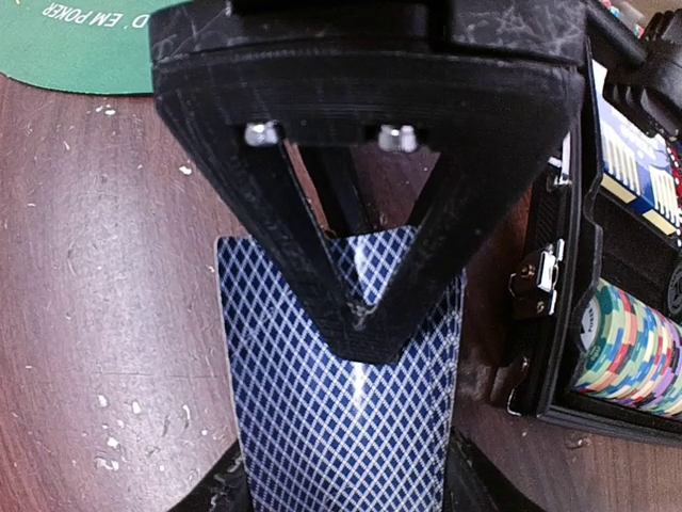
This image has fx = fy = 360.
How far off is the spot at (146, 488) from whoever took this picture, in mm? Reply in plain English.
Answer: That's 93 mm.
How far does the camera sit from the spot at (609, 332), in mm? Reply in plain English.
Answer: About 86 mm from the camera.
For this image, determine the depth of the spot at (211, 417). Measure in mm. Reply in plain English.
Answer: Close to 104 mm.
